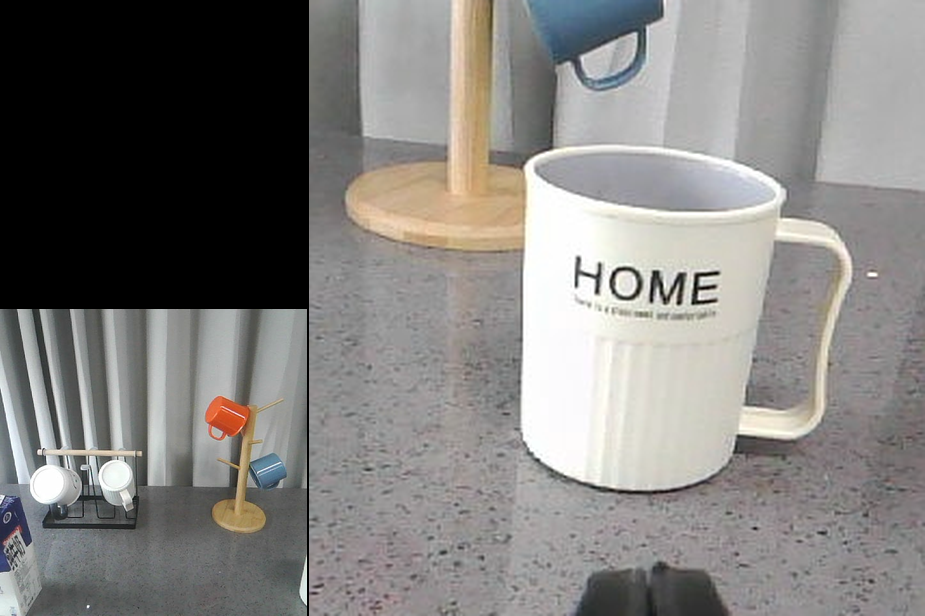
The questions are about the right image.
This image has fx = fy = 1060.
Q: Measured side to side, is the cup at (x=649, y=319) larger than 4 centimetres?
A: yep
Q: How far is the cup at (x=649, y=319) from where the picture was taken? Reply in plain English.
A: Depth: 32.0 centimetres.
